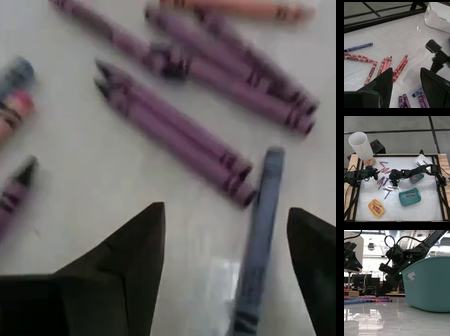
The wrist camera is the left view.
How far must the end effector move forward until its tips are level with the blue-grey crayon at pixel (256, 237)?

0.9 cm.

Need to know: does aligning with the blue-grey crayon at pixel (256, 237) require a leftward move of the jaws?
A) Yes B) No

B

